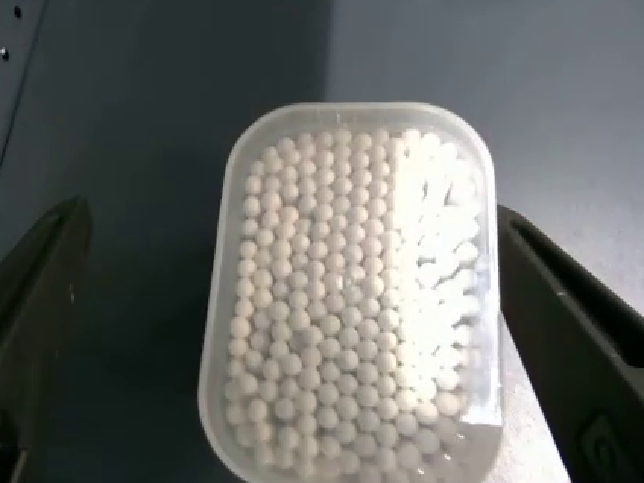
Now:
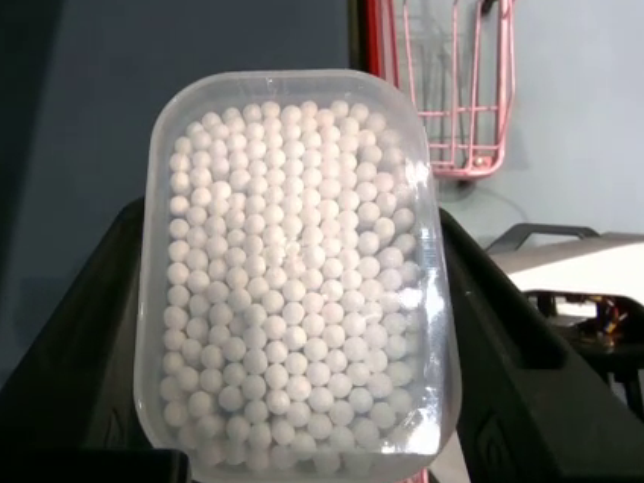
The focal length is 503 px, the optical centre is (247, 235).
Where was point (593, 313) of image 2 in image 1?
out of view
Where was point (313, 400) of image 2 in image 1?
moved
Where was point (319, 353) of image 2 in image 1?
moved
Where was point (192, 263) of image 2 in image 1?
moved
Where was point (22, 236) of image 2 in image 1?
hidden
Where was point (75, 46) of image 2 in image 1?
hidden
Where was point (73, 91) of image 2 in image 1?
hidden
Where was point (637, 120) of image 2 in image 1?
out of view
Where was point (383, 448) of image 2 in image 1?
moved
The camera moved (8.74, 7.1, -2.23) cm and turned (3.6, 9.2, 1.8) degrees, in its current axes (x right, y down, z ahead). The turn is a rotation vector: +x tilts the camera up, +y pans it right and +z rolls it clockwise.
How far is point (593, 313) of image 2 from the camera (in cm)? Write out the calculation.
Same point in image 1: out of view, so can't triangulate
Estimated depth ≈ 92.4 cm
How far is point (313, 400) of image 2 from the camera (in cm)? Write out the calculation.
Same point in image 1: it moved, so can't triangulate
Estimated depth ≈ 9.5 cm
